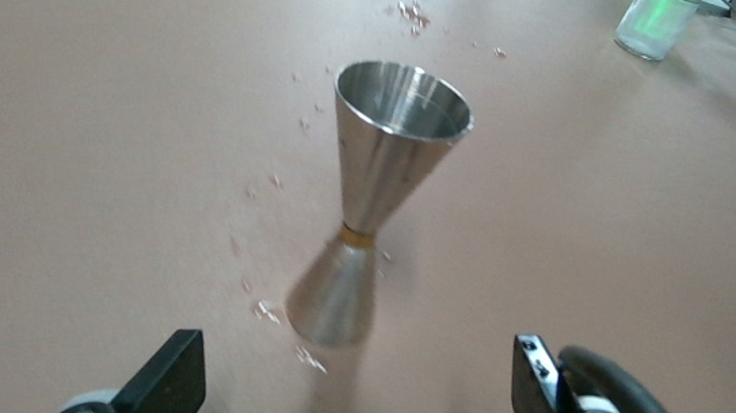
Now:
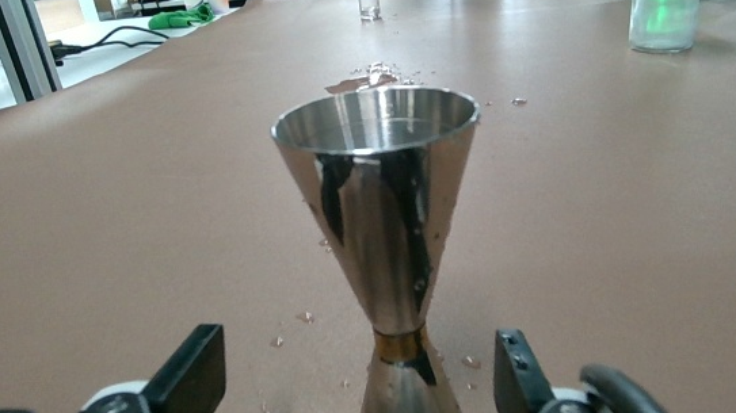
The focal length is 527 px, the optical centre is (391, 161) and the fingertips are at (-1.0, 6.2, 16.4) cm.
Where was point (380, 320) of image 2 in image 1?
[351, 218]
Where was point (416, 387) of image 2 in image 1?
[357, 269]
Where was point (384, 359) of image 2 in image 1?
[342, 242]
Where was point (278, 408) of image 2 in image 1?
[243, 241]
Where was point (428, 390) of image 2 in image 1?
[364, 273]
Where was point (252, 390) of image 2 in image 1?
[226, 221]
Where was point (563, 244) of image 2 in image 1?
[483, 195]
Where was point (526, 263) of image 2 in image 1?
[451, 200]
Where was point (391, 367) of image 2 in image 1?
[345, 249]
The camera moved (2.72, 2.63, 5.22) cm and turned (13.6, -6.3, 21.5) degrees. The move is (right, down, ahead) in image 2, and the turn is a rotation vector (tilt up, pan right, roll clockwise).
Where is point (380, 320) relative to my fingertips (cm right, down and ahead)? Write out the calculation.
Same point in image 1: (351, 218)
Lens distortion: small
Without the rotation = (351, 218) rotated by (-13.6, 6.3, -21.5) degrees = (457, 348)
Shift in x = 457 − 380 = 77 px
Pixels from centre = 457 − 391 = 66 px
Depth = (focal length × move right − pixels from centre × move ahead) ÷ shift = (527 × 2.72 − 66 × 5.22) ÷ 77 = (1433.44 − 344.52) ÷ 77 = 1088.92 ÷ 77 = 14.1 cm
Right of the camera = (x − centre x) × depth ÷ focal length = (380 − 391) × 14.1 ÷ 527 = -0.3 cm
Down from the camera = (y − centre y) × depth ÷ focal length = (320 − 161) × 14.1 ÷ 527 = 4.3 cm
From the fingertips = (right, down, depth) − fingertips = (-0.3, 4.3, 14.1) − (-1.0, 6.2, 16.4) = (0.7, -1.9, -2.3) cm
If I closed now, would that point be between the fingertips? no
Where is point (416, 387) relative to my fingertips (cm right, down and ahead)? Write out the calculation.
Same point in image 1: (357, 269)
Lens distortion: small
Without the rotation = (357, 269) rotated by (-13.6, 6.3, -21.5) degrees = (484, 401)
Shift in x = 484 − 416 = 68 px
Pixels from centre = 484 − 391 = 93 px
Depth = (focal length × move right − pixels from centre × move ahead) ÷ shift = (527 × 2.72 − 93 × 5.22) ÷ 68 = (1433.44 − 485.46) ÷ 68 = 947.98 ÷ 68 = 13.9 cm
Right of the camera = (x − centre x) × depth ÷ focal length = (416 − 391) × 13.9 ÷ 527 = 0.7 cm
Down from the camera = (y − centre y) × depth ÷ focal length = (387 − 161) × 13.9 ÷ 527 = 6.0 cm
From the fingertips = (right, down, depth) − fingertips = (0.7, 6.0, 13.9) − (-1.0, 6.2, 16.4) = (1.7, -0.2, -2.5) cm
If I closed now, would that point be between the fingertips? yes
